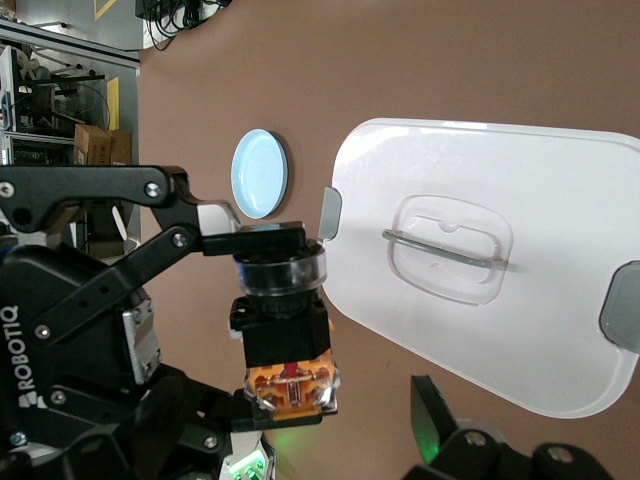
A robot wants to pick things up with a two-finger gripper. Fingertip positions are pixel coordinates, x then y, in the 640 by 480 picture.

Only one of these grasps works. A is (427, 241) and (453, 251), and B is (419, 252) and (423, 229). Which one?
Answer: B

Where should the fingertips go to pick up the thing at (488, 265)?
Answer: [[437, 260], [443, 232]]

